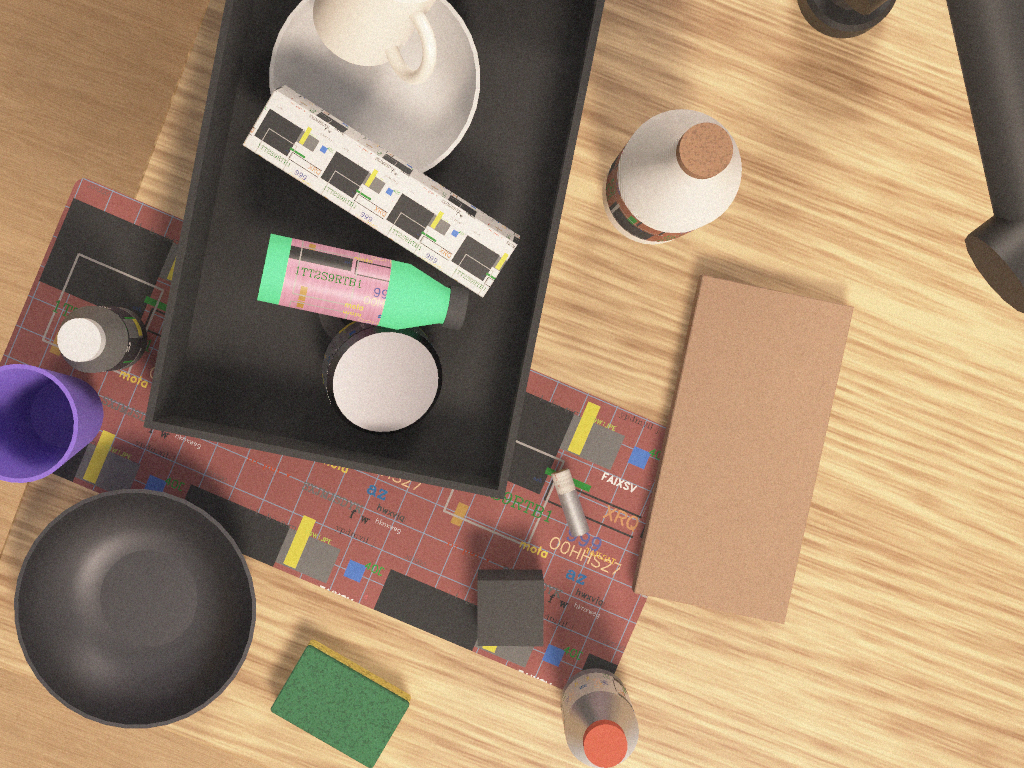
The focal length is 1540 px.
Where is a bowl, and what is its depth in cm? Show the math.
Pixel: (135, 608)
Edge pixels: (14, 609), (255, 609)
Size in the image = 255 - 14 = 241 px
True size ≈ 17.5 cm
Distance = focal length · true size / size in the image = 1540 · 17.5 / 241 = 111.8 cm
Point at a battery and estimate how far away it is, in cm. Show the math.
Pixel: (570, 502)
Edge pixels: (559, 470), (581, 535)
Size in the image = √((581 - 559)² + (535 - 470)²) = 69 px
True size ≈ 5.2 cm
Distance = focal length · true size / size in the image = 1540 · 5.2 / 69 = 116.1 cm
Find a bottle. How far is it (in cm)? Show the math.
Pixel: (598, 718)
Edge pixels: (564, 726), (633, 709)
Size in the image = √((633 - 564)² + (726 - 709)²) = 71 px
True size ≈ 5.1 cm
Distance = focal length · true size / size in the image = 1540 · 5.1 / 71 = 110.6 cm
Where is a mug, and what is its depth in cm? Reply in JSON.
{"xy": [377, 33], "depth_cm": 104.8}
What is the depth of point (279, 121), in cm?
107.0
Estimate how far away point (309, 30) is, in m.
1.132
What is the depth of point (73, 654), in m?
1.152
